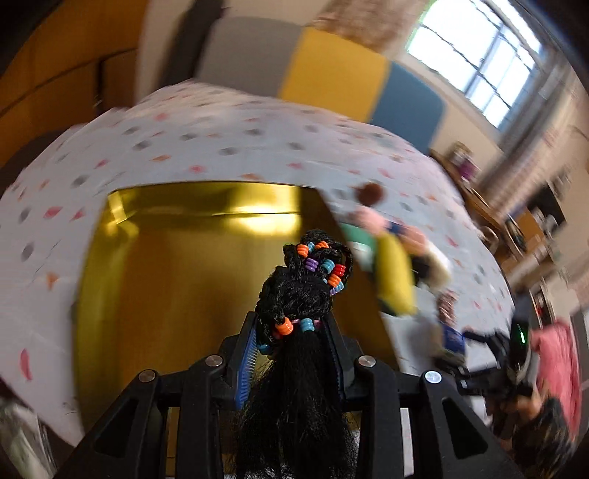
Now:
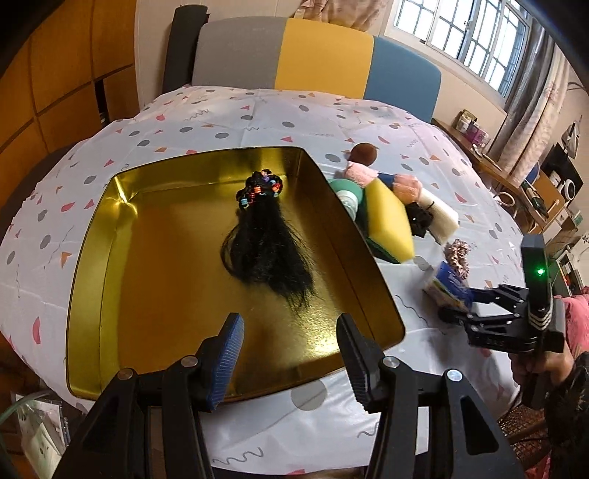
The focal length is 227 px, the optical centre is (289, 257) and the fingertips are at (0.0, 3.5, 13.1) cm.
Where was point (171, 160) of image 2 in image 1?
[177, 184]
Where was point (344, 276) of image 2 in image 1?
[353, 333]
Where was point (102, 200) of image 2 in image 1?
[102, 220]
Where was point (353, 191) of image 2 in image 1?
[365, 243]
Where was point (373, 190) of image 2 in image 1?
[386, 249]
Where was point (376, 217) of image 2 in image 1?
[388, 277]
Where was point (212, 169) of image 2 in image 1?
[221, 199]
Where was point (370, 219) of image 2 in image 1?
[381, 278]
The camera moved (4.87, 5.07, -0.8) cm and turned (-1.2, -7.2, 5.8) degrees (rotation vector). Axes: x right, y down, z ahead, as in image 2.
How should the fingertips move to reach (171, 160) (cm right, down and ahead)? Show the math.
In image 1: (177, 184)
Lens distortion: too large to triangulate
Depth by eye: about 25.2 cm
Right of the camera: about -15.8 cm
Down from the camera: about -13.0 cm
Offset = (right, down, depth) - fingertips = (-15.8, -13.0, 25.2) - (0.0, 3.5, 13.1) = (-15.8, -16.5, 12.1) cm
Between the fingers? no
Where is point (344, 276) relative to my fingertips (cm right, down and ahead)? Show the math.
In image 1: (353, 333)
Lens distortion: small
Without the rotation = (353, 333) rotated by (1.2, 7.2, -5.8) degrees = (392, 323)
Disparity in x = 392 - 344 = 48 px
Pixels from centre = 392 - 289 = 103 px
Depth = (focal length * move right - pixels from centre * move ahead) / disparity = (227 * 4.87 - 103 * (-0.8)) / 48 = (1105.49 - (-82.4)) / 48 = 1187.89 / 48 = 24.7 cm
Right of the camera: about 6.1 cm
Down from the camera: about 2.2 cm
Offset = (right, down, depth) - fingertips = (6.1, 2.2, 24.7) - (0.0, 3.5, 13.1) = (6.1, -1.3, 11.6) cm
Between the fingers? no
